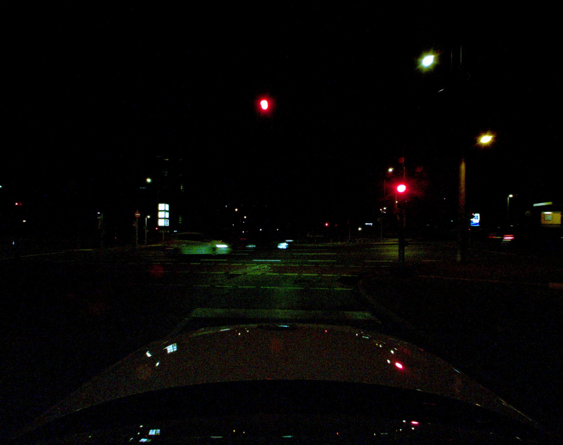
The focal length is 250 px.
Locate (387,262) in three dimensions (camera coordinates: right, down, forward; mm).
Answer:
(5300, 2006, 12572)

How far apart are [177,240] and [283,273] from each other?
30.3 ft

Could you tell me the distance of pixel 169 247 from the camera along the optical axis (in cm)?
1547

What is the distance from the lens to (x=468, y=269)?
9.14 meters

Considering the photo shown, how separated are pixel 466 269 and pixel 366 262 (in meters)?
4.29

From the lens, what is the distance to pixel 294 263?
1211 cm

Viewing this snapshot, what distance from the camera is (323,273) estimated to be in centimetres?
923

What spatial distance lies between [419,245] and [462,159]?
11.3m

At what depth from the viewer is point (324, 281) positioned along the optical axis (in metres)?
7.67

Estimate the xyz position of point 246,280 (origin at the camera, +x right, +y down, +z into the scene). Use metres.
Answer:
(-1.13, 1.83, 7.80)

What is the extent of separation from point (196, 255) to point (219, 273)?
7758mm

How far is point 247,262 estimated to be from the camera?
41.3 feet

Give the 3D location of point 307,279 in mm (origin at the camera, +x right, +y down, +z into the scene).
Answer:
(814, 1843, 7958)

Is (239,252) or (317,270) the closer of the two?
(317,270)

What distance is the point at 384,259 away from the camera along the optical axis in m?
13.9

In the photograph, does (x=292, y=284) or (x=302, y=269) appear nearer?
(x=292, y=284)

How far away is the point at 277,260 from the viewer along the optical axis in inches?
522

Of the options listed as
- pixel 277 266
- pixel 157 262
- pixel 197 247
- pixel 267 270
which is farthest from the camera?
pixel 197 247

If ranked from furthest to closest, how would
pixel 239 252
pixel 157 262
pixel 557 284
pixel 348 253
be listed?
pixel 239 252, pixel 348 253, pixel 157 262, pixel 557 284

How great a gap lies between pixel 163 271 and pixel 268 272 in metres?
4.10

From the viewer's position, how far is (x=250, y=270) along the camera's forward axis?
987 cm

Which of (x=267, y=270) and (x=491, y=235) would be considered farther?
(x=491, y=235)

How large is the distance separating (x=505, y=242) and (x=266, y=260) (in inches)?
676
